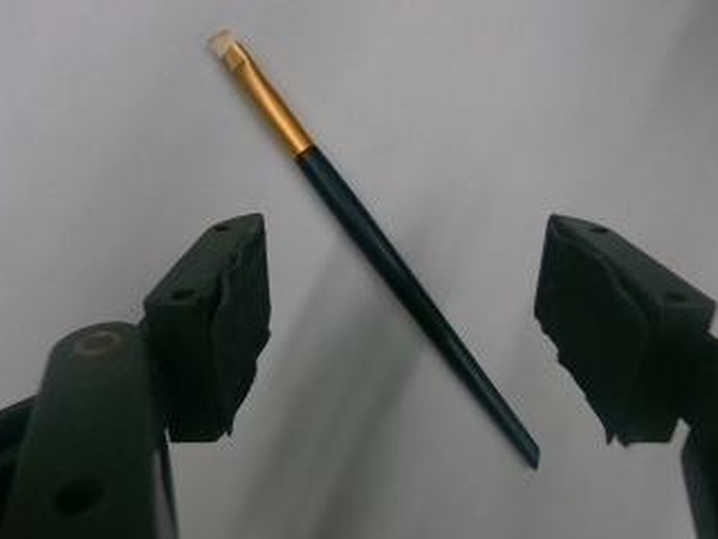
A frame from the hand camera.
The actual distance between the surface at (696, 275) and the thin paintbrush at (378, 232) is close to 10.5 cm.
Between the surface at (566, 470) and the surface at (512, 340), the distance is 4.1 cm.
Looking through the camera, the thin paintbrush at (378, 232) is about 13.8 cm away.
The distance from the camera to the surface at (113, 207) comes out to 13.5 cm.
Ranking the surface at (557, 108) and the surface at (10, 391) by depth, the farther comes out as the surface at (557, 108).
The surface at (557, 108) lies at a distance from the surface at (10, 391) of about 17.7 cm.
